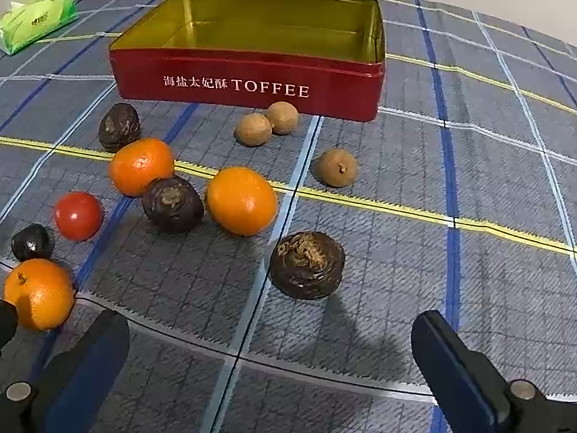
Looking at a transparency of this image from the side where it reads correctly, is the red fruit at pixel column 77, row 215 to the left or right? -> left
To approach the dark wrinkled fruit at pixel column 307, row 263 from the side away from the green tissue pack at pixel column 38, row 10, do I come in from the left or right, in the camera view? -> right
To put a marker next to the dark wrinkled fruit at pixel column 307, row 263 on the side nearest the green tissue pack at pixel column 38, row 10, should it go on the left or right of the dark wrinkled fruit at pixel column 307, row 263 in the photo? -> left
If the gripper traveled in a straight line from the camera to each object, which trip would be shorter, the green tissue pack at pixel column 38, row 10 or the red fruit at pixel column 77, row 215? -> the red fruit
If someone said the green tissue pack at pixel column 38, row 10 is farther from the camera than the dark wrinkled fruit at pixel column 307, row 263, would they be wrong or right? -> right
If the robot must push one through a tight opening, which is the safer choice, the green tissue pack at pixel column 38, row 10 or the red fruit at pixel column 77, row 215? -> the red fruit
